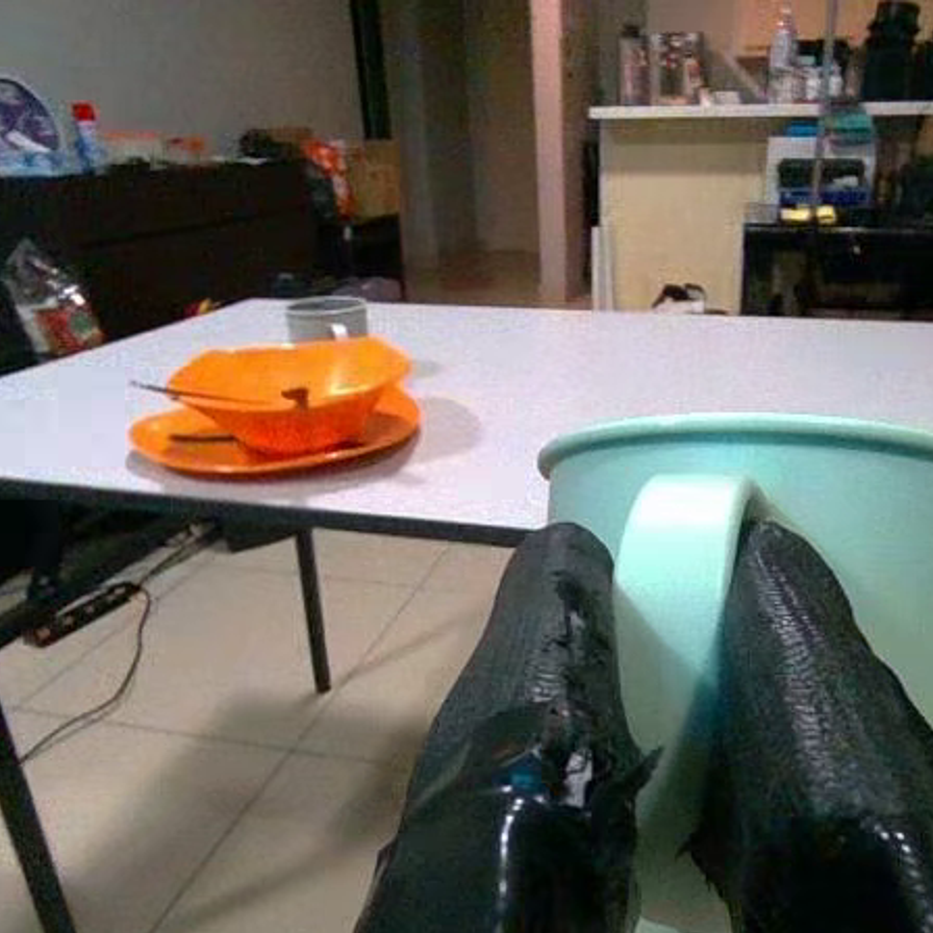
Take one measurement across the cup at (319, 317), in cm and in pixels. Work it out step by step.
True size ≈ 7.2 cm
Edges: (288, 321), (367, 313)
Apparent size = √((367 - 288)² + (321 - 313)²) = 79 px
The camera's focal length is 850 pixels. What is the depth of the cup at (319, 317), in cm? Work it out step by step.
Distance = focal length · true size / apparent size = 850 · 7.2 / 79 = 77.5 cm
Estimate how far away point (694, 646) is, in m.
0.079
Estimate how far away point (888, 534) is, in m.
0.107
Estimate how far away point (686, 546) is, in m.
0.083
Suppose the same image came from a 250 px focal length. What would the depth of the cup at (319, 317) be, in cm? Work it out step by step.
Distance = focal length · true size / apparent size = 250 · 7.2 / 79 = 22.8 cm
